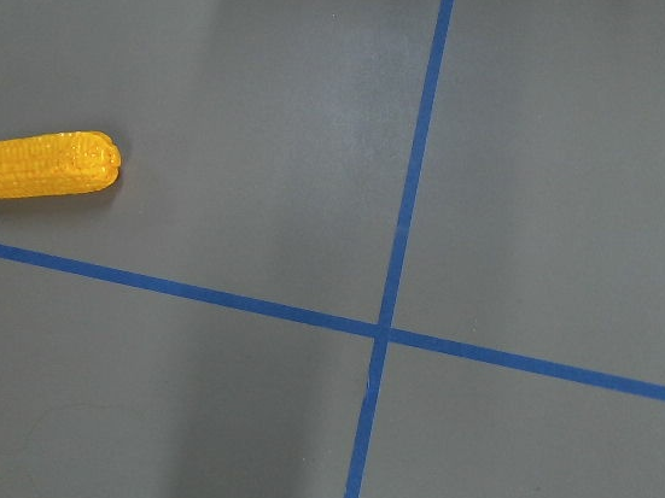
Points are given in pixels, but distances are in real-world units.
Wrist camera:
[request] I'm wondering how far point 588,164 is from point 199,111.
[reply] ~30.4 centimeters.
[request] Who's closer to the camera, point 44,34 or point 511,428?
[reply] Point 511,428.
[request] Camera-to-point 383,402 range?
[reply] ~39.2 centimeters.
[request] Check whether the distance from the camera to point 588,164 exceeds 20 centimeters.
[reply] Yes.
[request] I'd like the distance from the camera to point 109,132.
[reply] ~43.6 centimeters.
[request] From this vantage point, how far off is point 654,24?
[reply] ~45.4 centimeters.
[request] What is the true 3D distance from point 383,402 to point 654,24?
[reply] ~37.3 centimeters.
